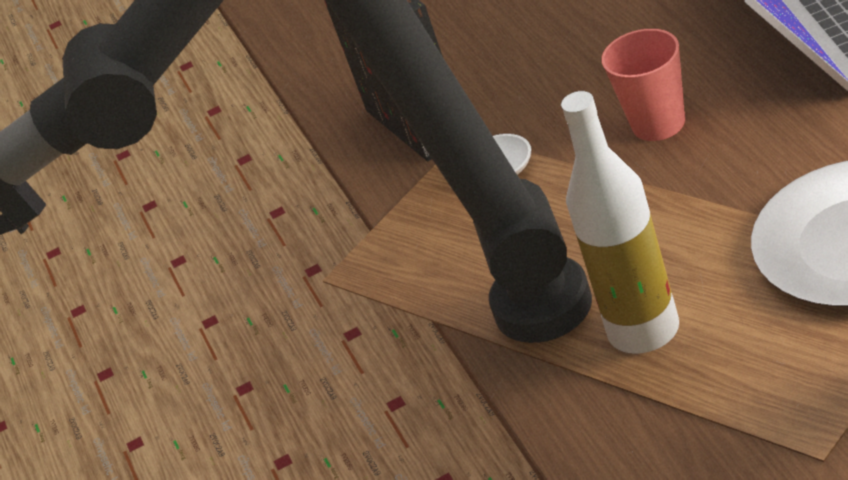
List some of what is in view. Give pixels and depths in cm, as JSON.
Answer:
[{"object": "cup", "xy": [647, 81], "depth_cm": 213.2}]

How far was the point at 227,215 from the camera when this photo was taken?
3725 millimetres

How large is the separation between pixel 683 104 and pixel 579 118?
0.448 meters

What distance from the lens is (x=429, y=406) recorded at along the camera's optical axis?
3.169 metres

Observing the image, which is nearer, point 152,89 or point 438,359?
point 152,89

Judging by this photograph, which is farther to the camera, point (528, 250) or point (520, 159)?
point (520, 159)

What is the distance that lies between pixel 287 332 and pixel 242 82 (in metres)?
0.836

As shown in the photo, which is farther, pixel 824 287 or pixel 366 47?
pixel 824 287

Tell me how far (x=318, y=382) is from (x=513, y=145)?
1138 mm

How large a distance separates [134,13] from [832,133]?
834 millimetres

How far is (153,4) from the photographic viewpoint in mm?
1691

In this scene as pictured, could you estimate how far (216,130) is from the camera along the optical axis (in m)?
3.956

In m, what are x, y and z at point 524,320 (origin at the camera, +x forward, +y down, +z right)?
(1.981, 0.084, 0.105)

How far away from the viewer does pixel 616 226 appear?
1837mm

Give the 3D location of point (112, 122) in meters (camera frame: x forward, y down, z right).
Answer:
(1.718, -0.106, -0.281)

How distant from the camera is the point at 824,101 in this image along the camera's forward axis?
7.115 feet

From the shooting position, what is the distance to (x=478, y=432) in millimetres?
3092

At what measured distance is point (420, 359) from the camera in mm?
3260
